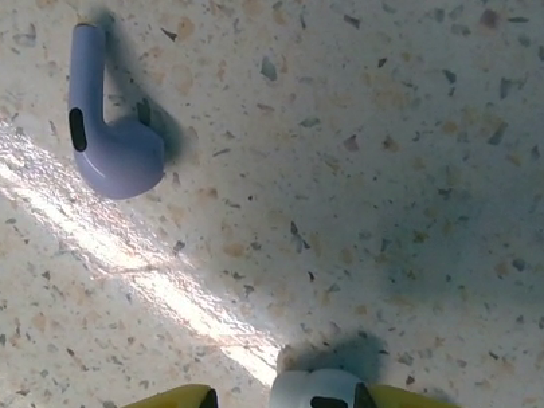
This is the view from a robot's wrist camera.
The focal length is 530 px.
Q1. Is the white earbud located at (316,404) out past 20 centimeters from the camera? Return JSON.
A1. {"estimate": false}

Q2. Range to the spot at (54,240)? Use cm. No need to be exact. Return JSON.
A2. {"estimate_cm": 12}

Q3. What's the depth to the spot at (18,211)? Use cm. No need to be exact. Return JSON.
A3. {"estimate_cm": 12}

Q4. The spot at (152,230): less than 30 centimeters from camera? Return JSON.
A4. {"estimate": true}

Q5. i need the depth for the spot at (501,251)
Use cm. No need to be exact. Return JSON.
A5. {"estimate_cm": 11}

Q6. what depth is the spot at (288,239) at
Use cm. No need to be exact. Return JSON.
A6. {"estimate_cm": 11}

